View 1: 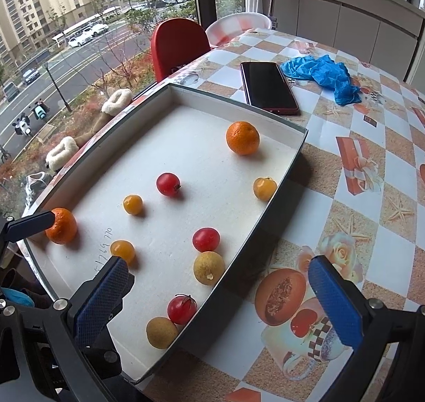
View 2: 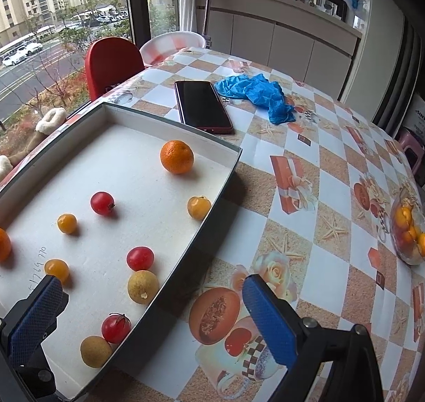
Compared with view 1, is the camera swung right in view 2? yes
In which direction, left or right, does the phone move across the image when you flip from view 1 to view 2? left
